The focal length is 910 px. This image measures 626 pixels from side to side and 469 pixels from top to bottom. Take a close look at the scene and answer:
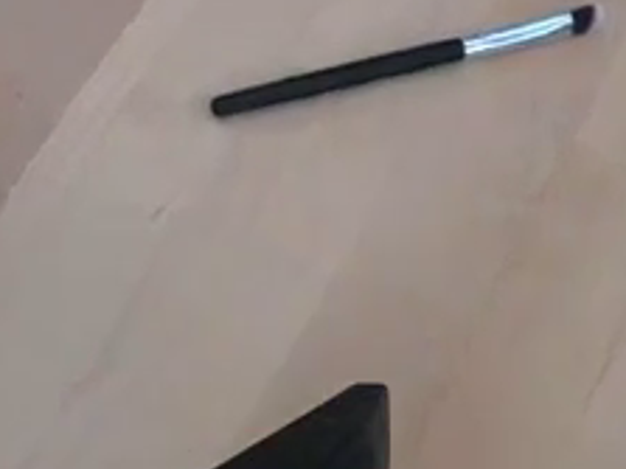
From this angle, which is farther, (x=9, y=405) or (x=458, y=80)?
(x=458, y=80)

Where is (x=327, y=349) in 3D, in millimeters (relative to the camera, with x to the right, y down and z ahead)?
(5, 36, 290)

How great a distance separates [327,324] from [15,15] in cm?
13.2

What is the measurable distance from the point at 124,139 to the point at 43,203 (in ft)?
0.099

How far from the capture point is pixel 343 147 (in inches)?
11.82

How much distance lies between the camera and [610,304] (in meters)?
0.297

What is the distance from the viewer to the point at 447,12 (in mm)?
310

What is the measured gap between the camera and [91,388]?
0.932 ft

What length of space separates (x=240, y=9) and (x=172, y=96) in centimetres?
3.6

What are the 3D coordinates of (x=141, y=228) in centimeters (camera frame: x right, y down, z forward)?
(-5.0, -0.1, 29.3)

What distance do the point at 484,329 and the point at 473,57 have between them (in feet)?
0.301

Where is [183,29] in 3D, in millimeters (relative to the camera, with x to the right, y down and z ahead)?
(-38, -64, 303)

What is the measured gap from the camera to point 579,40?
312 mm

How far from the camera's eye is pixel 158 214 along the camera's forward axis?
29.4cm

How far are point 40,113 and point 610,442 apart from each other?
20.7 cm

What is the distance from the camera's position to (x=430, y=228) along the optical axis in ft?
0.976

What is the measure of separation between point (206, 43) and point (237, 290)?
7.9 centimetres

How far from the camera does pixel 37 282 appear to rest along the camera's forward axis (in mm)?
288

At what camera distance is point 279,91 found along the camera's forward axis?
29.7 centimetres

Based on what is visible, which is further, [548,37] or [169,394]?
[548,37]
